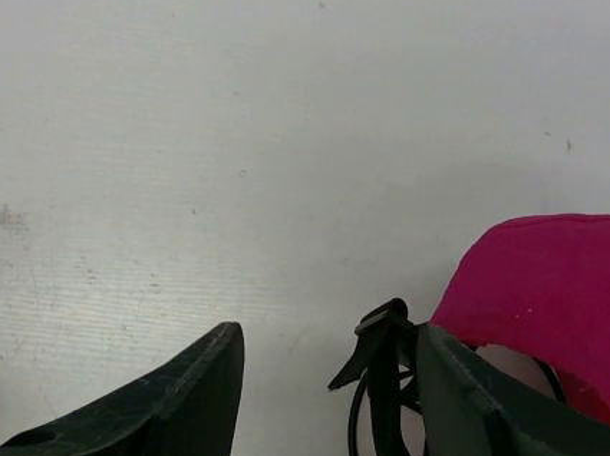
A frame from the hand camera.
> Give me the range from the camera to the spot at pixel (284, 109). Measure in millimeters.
376mm
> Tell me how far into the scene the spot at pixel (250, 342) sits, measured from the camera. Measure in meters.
0.343m
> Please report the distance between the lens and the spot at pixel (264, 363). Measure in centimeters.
34.1cm
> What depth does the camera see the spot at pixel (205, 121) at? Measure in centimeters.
36.9cm
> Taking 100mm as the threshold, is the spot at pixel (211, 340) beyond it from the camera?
yes
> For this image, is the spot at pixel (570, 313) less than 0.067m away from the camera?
no
